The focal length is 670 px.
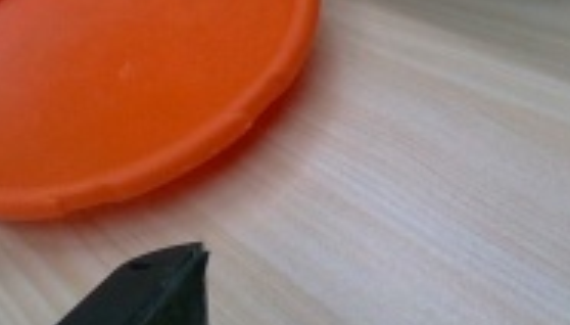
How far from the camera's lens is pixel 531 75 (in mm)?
199

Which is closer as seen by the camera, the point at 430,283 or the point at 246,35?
the point at 430,283

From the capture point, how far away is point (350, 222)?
0.599 ft

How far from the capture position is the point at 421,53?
0.22 metres

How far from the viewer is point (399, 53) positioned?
22.3 cm

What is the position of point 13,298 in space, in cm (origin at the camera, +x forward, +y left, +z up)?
(20.1, 7.8, -4.0)

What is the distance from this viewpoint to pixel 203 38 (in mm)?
249

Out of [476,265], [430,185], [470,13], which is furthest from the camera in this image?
[470,13]

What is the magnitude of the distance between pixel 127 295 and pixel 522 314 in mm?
102

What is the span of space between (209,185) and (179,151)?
1.7cm

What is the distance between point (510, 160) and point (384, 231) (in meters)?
0.04

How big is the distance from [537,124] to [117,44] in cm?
15.4

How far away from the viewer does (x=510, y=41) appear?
21.2 cm

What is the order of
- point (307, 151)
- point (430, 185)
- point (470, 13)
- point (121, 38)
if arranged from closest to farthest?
point (430, 185), point (307, 151), point (470, 13), point (121, 38)

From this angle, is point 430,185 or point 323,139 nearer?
point 430,185

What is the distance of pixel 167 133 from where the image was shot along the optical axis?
22.2cm

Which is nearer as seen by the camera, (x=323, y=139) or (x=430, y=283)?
(x=430, y=283)

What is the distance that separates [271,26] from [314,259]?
93mm

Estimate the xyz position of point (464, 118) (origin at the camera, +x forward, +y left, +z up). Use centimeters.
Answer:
(19.6, -5.4, 1.3)

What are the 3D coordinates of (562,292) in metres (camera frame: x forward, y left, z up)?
(0.149, -0.066, -0.031)

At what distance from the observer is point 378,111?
0.21 metres

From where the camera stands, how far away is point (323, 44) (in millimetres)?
238

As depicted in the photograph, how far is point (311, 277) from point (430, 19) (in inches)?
4.19
